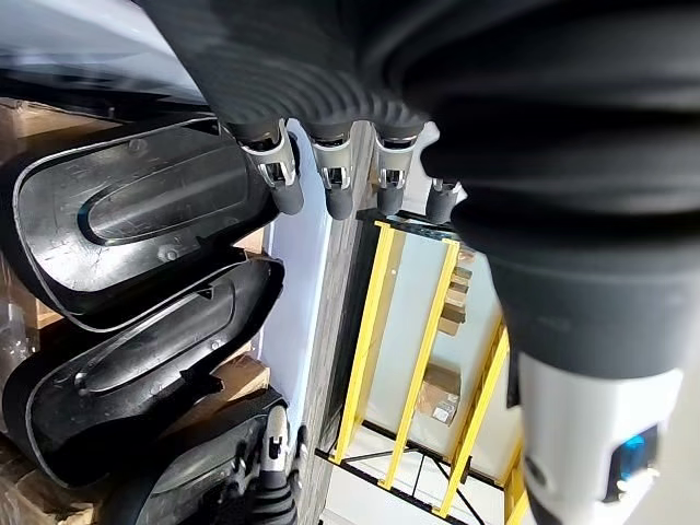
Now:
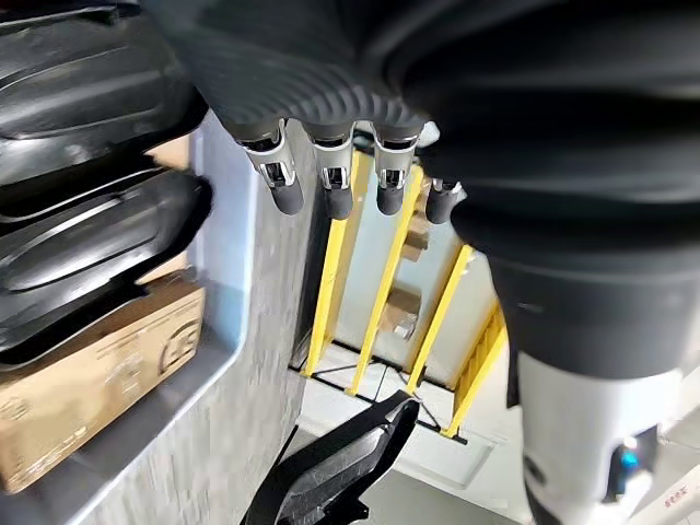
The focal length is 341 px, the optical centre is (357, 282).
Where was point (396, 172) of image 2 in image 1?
on the gripper
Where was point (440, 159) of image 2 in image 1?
on the gripper
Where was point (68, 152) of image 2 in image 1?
[161, 252]
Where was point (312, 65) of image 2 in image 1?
on the gripper
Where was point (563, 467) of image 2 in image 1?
on the gripper
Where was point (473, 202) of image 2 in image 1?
on the gripper
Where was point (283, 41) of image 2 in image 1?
on the gripper
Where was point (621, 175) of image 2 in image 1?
on the gripper
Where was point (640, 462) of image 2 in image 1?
on the gripper
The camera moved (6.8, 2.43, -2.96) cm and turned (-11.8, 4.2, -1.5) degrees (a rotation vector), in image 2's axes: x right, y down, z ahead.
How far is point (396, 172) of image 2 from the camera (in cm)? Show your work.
In image 1: it moves with the camera, so can't triangulate
Depth by eye ≈ 16.4 cm
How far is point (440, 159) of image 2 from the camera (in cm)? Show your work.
In image 1: it moves with the camera, so can't triangulate
Depth by eye ≈ 6.4 cm
